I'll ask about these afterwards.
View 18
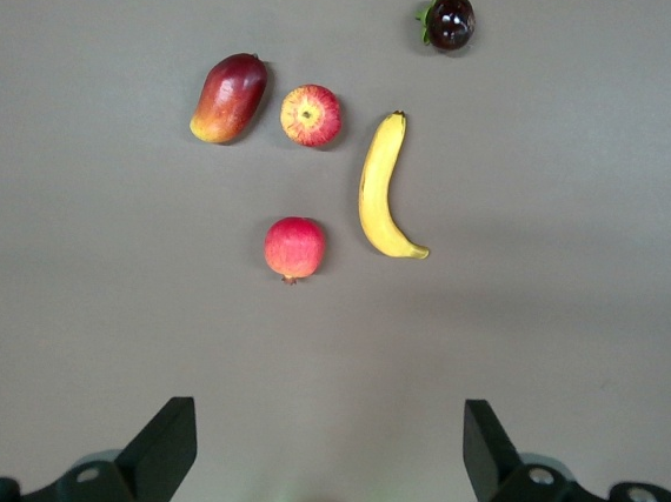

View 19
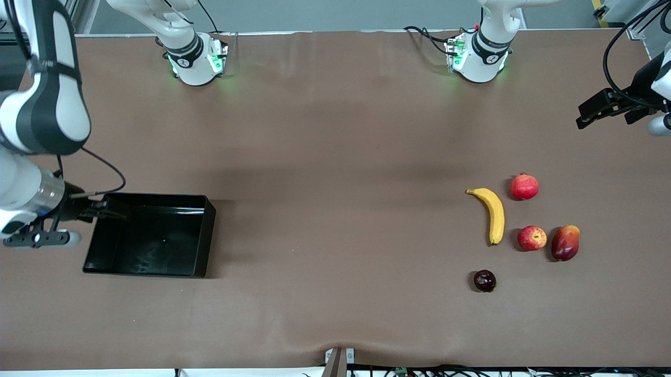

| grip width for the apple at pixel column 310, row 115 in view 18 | 7.2 centimetres |
